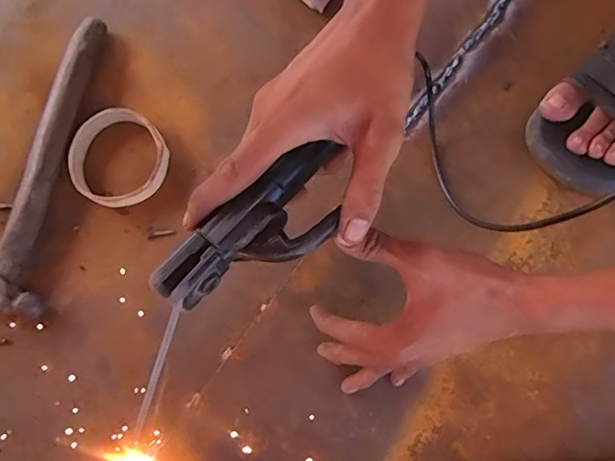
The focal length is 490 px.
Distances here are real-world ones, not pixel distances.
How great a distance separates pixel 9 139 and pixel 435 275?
0.426 metres

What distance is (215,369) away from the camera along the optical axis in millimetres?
417

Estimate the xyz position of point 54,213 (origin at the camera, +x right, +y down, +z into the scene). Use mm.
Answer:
(-228, -14, 454)

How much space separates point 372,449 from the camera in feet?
1.283

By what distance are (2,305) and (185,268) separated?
0.241 meters

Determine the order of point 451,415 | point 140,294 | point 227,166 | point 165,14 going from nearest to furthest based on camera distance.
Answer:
point 227,166, point 451,415, point 140,294, point 165,14

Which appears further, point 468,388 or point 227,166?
point 468,388

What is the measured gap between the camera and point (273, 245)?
0.928ft

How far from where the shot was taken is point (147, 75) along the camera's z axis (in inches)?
19.19

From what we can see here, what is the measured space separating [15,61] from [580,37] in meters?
0.550

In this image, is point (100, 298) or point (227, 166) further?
point (100, 298)

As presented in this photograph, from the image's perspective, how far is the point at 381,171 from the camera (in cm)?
27.1

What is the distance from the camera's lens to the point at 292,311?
1.390 feet

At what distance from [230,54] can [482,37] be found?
247 millimetres

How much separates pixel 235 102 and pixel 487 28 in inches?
10.11

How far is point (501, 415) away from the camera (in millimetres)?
393

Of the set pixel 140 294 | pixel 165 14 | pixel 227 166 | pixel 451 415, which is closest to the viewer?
pixel 227 166

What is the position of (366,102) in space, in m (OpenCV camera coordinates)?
(0.033, -0.069, 0.269)

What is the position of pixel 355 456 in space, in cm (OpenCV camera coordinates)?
(4.0, 18.5, 39.0)

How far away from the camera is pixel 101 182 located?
0.466 m

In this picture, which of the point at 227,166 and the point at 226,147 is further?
the point at 226,147

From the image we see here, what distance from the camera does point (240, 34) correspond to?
49.1 cm

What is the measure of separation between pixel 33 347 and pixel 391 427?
0.317 metres
